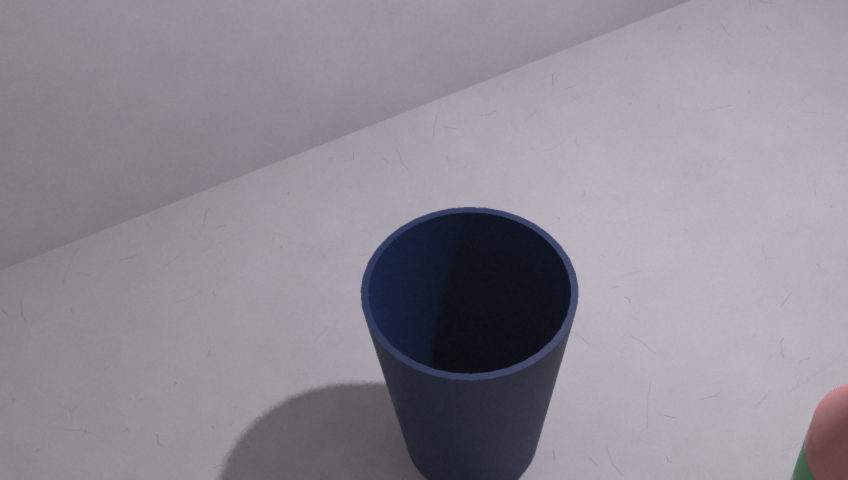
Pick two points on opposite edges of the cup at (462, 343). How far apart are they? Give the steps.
Actual size ≈ 7.6 cm
Edges: (373, 343), (566, 343)
Size in the image = 566 − 373 = 193 px
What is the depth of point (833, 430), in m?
0.495
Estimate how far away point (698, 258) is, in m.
0.690
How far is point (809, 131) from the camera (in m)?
0.744
